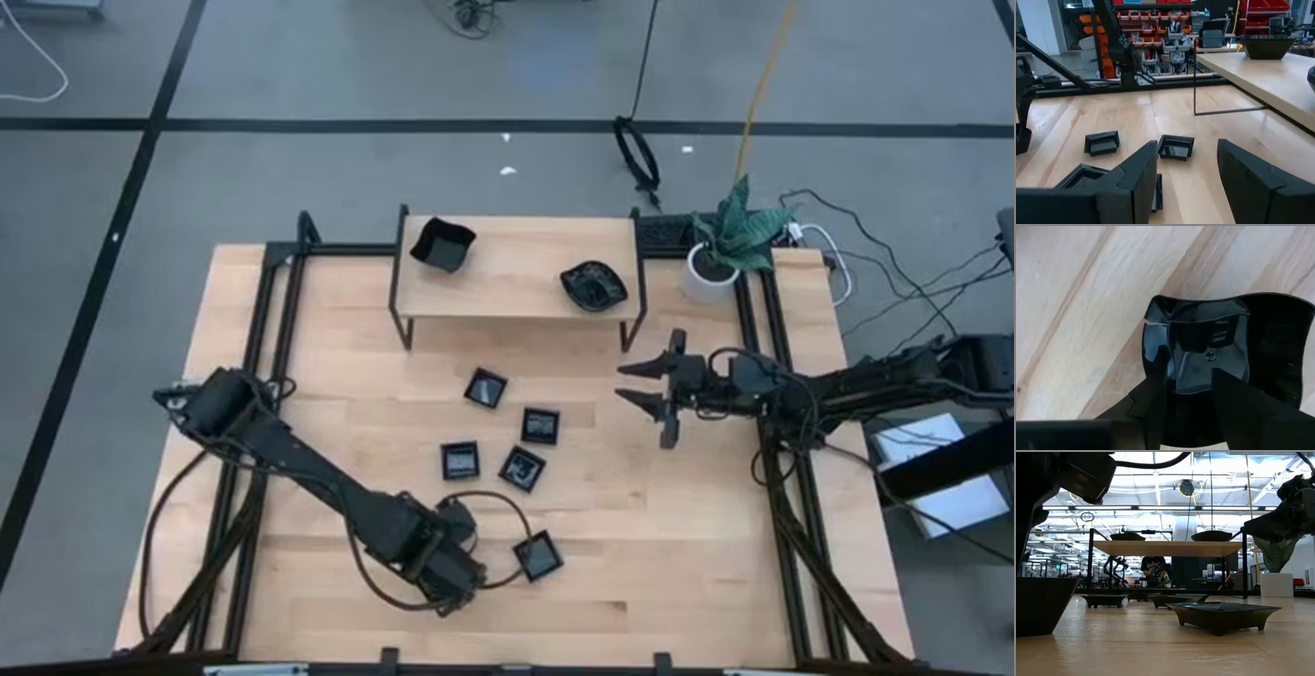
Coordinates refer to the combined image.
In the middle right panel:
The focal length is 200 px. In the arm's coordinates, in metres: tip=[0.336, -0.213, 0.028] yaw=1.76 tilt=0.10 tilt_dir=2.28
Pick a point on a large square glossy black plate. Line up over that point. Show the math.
Large square glossy black plate: pixel (1228, 344)
Where the gripper would land: (1186, 375)
Gap right in the picture ≈ 0.022 m
Gap up in the picture ≈ 0.016 m
Picture right, in the arm's axes = (cos(yaw), sin(yaw)) = (cos(1.76), sin(1.76)) = (-0.188, 0.982)
Picture up, in the arm's axes = (-sin(yaw), cos(yaw)) = (-0.982, -0.188)
Move = gap right × picture right + gap up × picture up = 0.022 × (-0.188, 0.982) + 0.016 × (-0.982, -0.188) = (-0.020, 0.019) m
Goal = tip + move = (0.336, -0.213) + (-0.020, 0.019) = (0.316, -0.194) m
Distance to move = √((-0.020)² + 0.019²) = 0.028 m
Lined up before the move (within 0.02 m)? 0.028 ≥ 0.02, so no
